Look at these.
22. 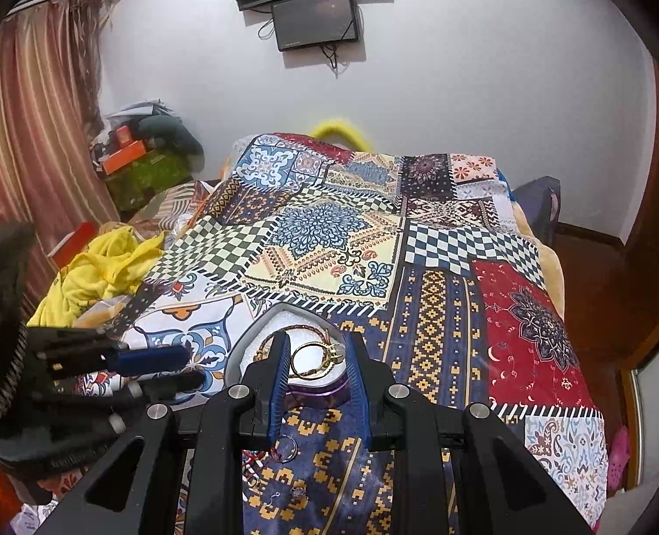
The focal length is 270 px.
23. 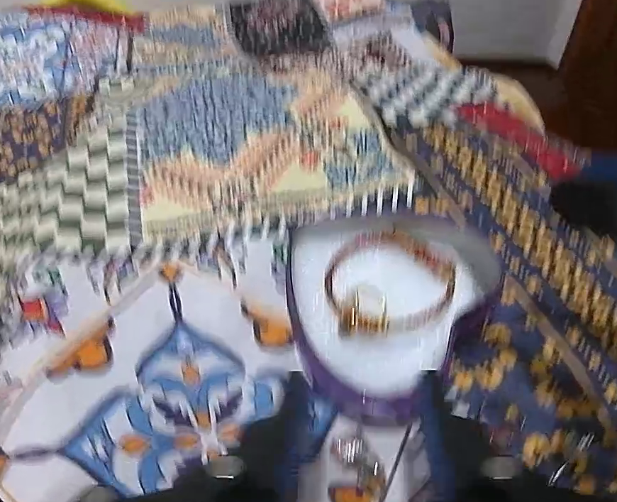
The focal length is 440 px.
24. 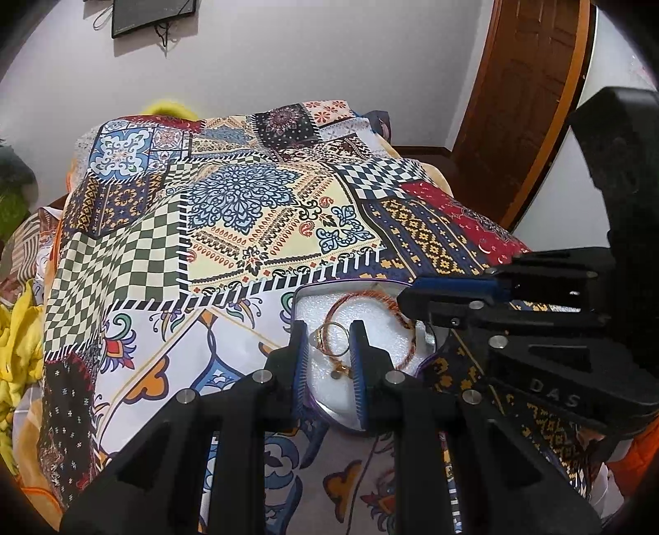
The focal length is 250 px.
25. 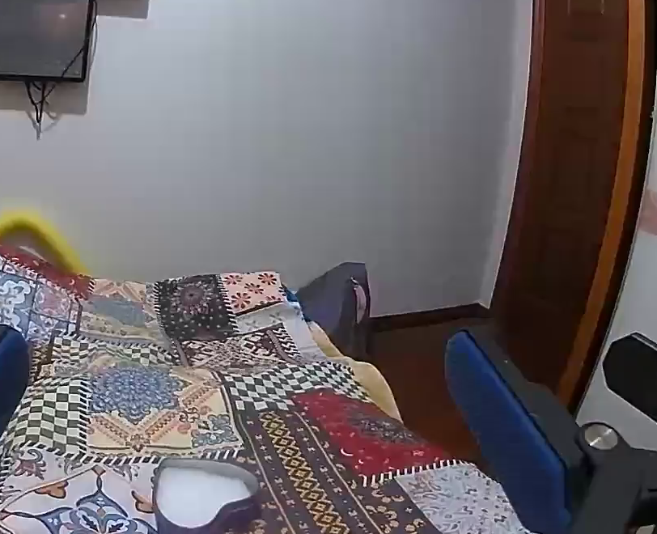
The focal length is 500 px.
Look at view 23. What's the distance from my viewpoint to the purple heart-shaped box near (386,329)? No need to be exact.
That's 177 millimetres.
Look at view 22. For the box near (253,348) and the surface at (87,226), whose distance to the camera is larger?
It's the surface at (87,226).
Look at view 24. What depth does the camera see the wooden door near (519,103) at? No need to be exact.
Roughly 1082 millimetres.
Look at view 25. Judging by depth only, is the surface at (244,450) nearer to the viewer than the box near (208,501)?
no
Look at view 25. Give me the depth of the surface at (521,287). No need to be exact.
I'd estimate 2251 millimetres.
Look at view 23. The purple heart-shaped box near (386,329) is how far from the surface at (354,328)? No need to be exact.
Approximately 13 millimetres.
